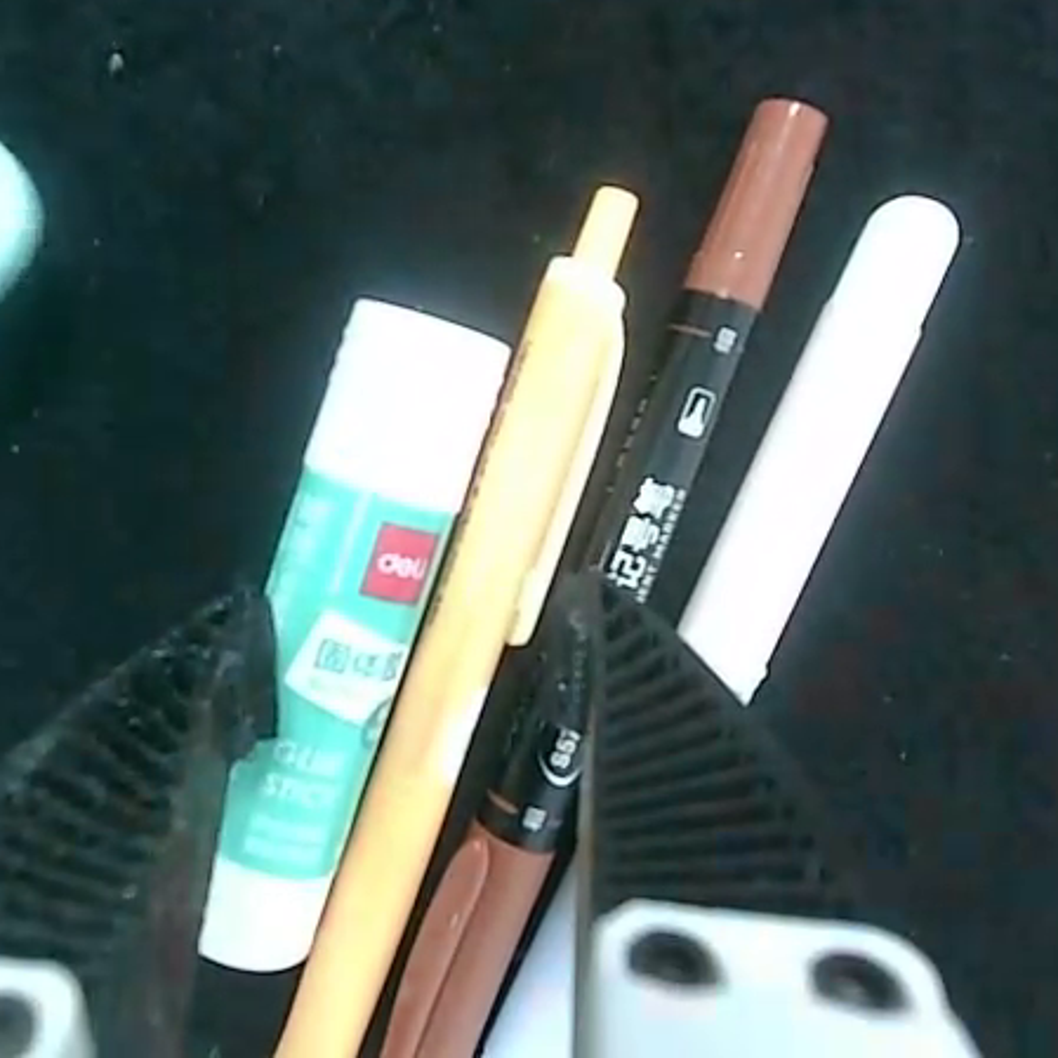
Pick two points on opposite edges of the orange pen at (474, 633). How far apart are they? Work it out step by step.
Actual span ≈ 1.1 cm
Endpoints: (425, 615), (505, 644)
Span in pixels = √((505 - 425)² + (644 - 615)²) = 85 px
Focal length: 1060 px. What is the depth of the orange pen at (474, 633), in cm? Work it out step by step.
Distance = focal length · actual span / span in pixels = 1060 · 1.1 / 85 = 13.7 cm
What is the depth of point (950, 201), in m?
0.139
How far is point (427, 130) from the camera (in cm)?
13.2
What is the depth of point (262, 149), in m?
0.131
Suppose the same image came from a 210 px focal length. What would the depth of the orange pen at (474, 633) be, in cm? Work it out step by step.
Distance = focal length · actual span / span in pixels = 210 · 1.1 / 85 = 2.7 cm
